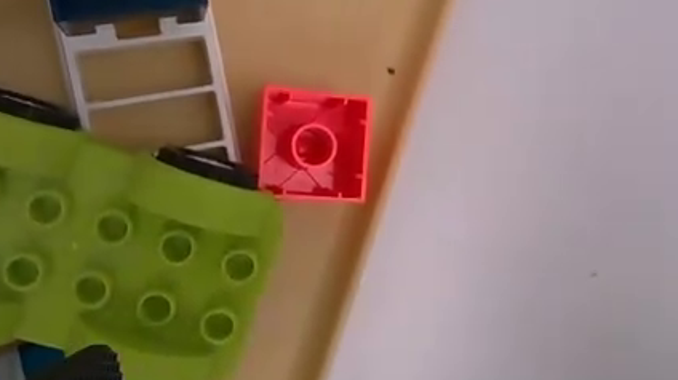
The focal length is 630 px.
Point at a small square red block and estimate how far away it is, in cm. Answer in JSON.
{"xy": [312, 146], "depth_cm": 18.6}
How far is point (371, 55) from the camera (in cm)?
21.0
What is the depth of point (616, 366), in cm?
25.2
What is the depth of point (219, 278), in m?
0.165
